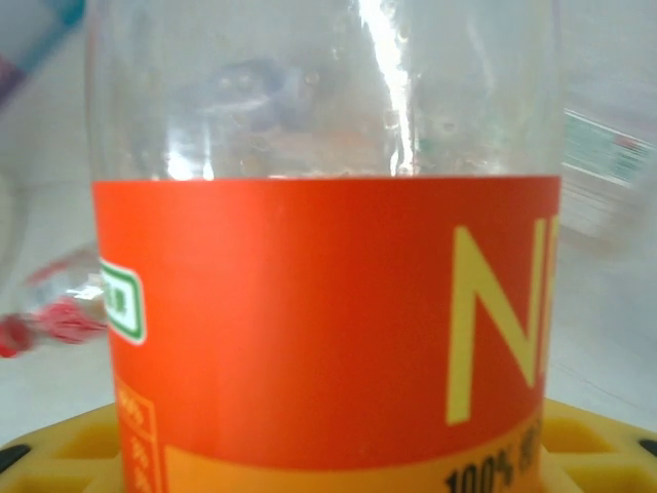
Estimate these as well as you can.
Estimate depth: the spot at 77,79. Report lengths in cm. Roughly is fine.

Its depth is about 45 centimetres.

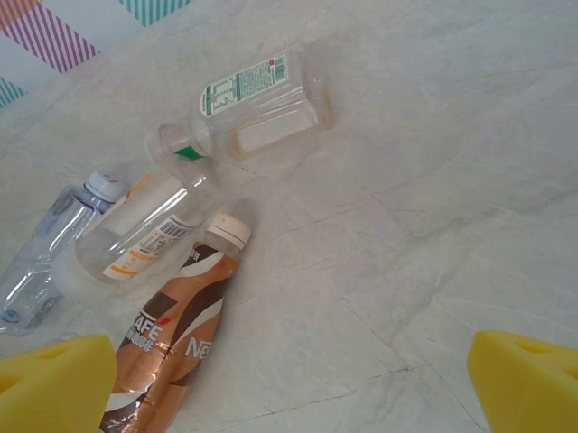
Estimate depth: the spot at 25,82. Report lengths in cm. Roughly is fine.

Its depth is about 56 centimetres.

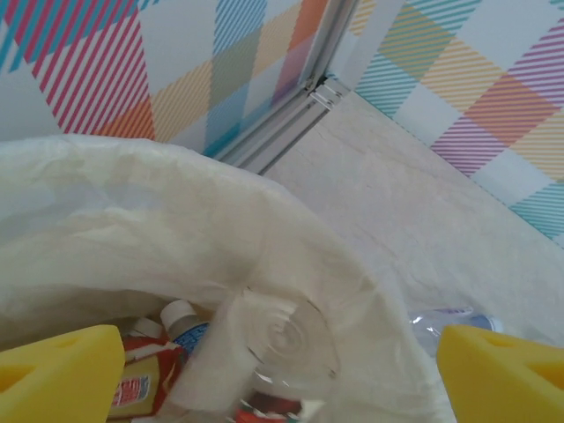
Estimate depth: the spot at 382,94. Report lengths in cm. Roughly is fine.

Its depth is about 62 centimetres.

